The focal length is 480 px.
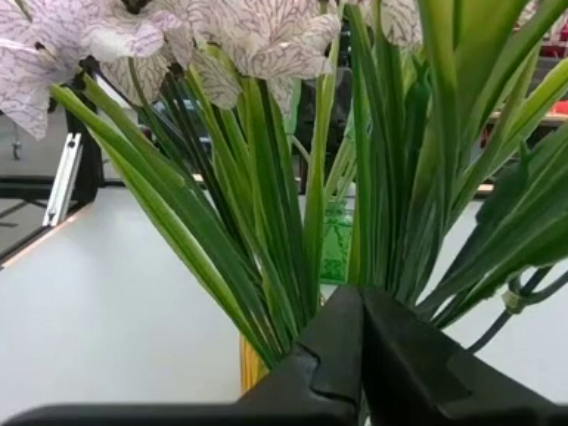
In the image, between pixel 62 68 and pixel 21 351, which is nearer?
pixel 62 68

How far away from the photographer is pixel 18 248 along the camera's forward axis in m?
0.60

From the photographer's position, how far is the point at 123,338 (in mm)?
417

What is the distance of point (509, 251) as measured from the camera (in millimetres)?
112

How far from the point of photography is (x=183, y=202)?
0.13m

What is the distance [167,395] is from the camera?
0.35m

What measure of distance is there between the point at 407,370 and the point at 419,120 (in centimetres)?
7.1

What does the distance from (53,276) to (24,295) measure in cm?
4.1

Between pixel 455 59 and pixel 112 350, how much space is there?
14.71 inches

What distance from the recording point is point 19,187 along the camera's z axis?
793 millimetres

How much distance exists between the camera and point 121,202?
2.459ft

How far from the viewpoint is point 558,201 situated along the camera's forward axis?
0.10 metres

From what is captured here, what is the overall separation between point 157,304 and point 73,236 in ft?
0.73

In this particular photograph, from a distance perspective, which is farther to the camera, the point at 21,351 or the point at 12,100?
the point at 21,351

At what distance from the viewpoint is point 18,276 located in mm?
522

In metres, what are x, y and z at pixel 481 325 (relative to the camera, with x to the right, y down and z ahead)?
(0.186, 0.105, 0.432)

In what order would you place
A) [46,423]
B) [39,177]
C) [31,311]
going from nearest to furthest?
[46,423] < [31,311] < [39,177]

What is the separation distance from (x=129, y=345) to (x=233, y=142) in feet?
1.05

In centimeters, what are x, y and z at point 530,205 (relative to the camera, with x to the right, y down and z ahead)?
(5.9, -0.2, 10.9)

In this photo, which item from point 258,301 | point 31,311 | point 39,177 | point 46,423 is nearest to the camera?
point 46,423

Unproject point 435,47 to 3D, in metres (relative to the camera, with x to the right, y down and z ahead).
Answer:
(0.034, -0.036, 0.103)

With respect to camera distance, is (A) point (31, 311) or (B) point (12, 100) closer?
(B) point (12, 100)
